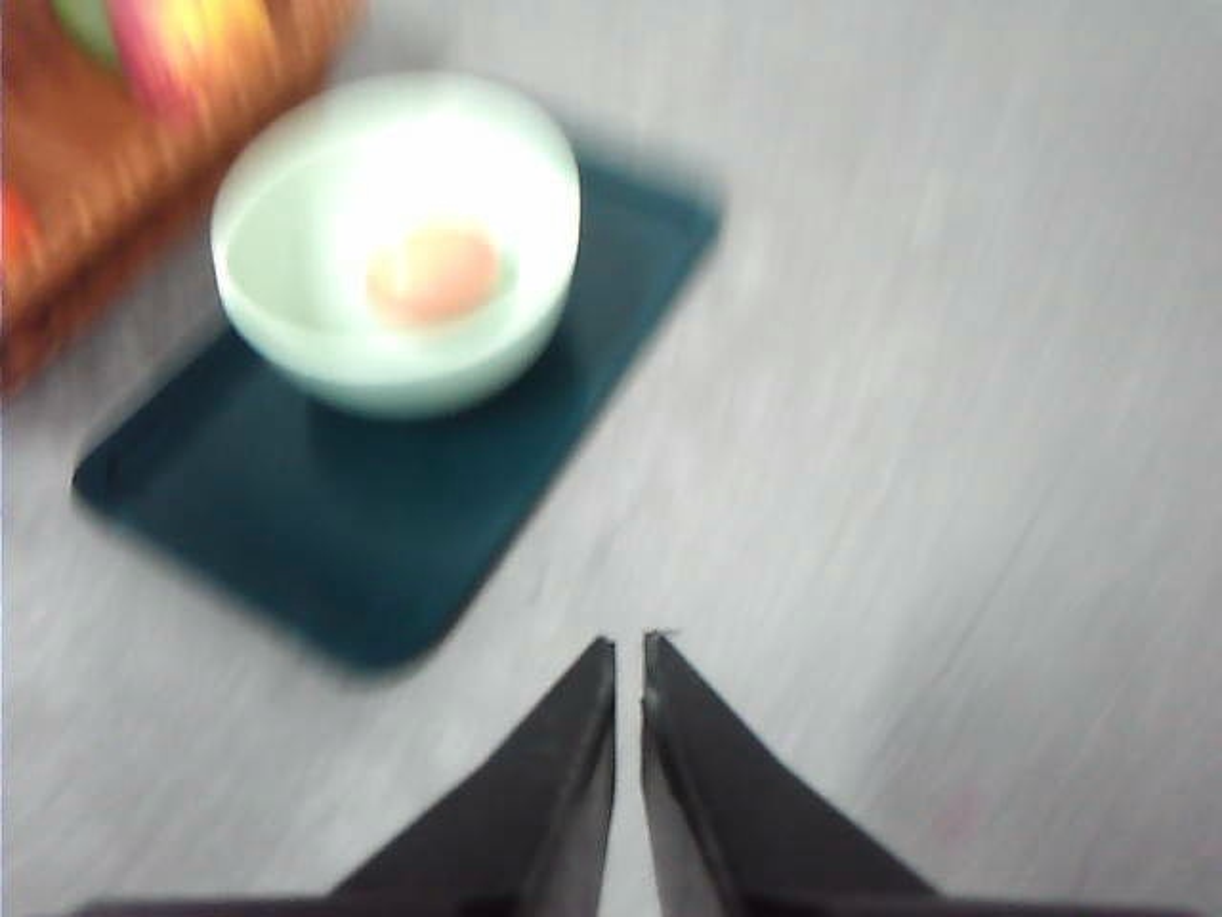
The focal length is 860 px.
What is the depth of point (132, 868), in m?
0.264
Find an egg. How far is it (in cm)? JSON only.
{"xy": [430, 277], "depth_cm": 36.2}
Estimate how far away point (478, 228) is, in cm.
37.3
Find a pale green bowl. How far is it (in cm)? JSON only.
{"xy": [388, 153], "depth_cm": 36.1}
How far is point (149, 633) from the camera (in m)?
0.305
